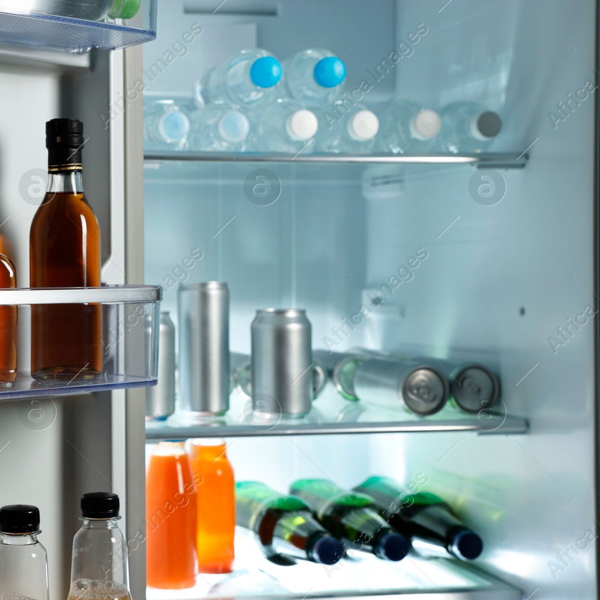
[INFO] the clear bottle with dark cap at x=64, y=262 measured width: 0.2 ft
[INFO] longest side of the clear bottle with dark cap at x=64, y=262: 0.7 ft
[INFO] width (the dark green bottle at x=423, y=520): 0.2 ft
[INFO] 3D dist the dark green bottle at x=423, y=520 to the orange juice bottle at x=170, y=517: 1.1 ft
